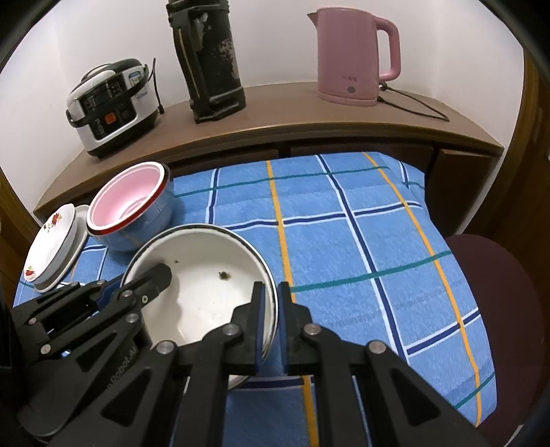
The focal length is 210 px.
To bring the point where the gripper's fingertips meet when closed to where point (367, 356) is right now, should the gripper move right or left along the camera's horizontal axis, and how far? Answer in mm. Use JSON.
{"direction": "right", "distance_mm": 36}

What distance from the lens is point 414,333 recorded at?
0.131m

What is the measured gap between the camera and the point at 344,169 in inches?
10.71

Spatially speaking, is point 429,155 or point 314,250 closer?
point 314,250

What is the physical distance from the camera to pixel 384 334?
13.8cm

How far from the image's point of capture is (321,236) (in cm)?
20.8

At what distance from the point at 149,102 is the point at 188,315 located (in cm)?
46.2

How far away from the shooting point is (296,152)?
32.8 centimetres

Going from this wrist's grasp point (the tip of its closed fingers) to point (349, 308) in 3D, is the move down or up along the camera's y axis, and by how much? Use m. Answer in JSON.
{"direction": "down", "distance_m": 0.025}

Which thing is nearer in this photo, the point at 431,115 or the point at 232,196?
the point at 232,196

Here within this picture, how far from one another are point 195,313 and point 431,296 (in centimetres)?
20.8

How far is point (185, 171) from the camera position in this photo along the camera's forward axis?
328 mm

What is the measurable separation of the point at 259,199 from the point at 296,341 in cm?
19.3

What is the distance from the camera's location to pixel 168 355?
6.1cm

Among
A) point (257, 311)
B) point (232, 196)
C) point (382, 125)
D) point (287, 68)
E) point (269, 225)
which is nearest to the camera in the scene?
point (257, 311)

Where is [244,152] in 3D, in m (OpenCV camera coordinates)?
(-0.038, -0.134, 0.321)

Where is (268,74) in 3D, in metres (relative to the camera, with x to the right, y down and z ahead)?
(-0.001, -0.502, 0.516)

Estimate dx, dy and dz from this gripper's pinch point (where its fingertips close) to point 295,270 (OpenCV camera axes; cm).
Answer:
(2.3, -0.5, 5.8)

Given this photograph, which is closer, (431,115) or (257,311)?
(257,311)

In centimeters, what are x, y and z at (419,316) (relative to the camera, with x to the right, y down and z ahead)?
(13.3, 7.2, 14.0)

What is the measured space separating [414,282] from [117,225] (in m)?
0.289

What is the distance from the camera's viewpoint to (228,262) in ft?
0.481

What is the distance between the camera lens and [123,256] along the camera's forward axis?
8.49 inches

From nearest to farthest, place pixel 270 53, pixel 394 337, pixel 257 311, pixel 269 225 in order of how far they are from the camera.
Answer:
pixel 257 311
pixel 394 337
pixel 269 225
pixel 270 53

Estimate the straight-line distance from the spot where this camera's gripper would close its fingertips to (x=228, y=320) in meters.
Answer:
0.039

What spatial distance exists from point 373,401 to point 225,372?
0.173 feet

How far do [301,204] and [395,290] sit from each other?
137 millimetres
